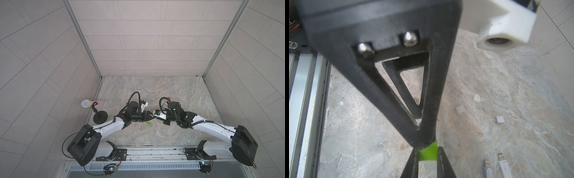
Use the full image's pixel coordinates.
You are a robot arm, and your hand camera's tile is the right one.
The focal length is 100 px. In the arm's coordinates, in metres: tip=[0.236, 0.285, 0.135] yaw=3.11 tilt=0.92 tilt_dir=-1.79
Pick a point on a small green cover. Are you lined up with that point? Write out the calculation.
Small green cover: pixel (428, 152)
Going straight down, the gripper lands at: (428, 151)
Gap right in the picture: about -0.002 m
Gap up in the picture: about 0.000 m
Picture right, in the arm's axes = (cos(yaw), sin(yaw)) = (cos(3.11), sin(3.11)) = (-1.000, 0.032)
Picture up, in the arm's axes = (-sin(yaw), cos(yaw)) = (-0.032, -1.000)
Move = gap right * picture right + gap up * picture up = -0.002 * (-1.000, 0.032) + 0.000 * (-0.032, -1.000) = (0.002, 0.000) m
New position = tip + move = (0.236, 0.285) + (0.002, 0.000) = (0.238, 0.285) m
Length of the move = sqrt(0.002^2 + 0.000^2) = 0.002 m
Lined up (within 0.02 m)? 0.002 < 0.02, so yes
